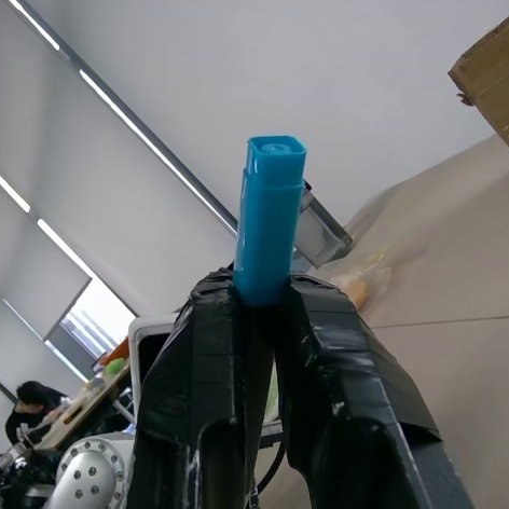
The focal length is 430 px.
the light-blue cap width estimate (m) = 0.011
length (the light-blue cap) (m) = 0.032
viewer distance to the light-blue cap (m) = 0.076
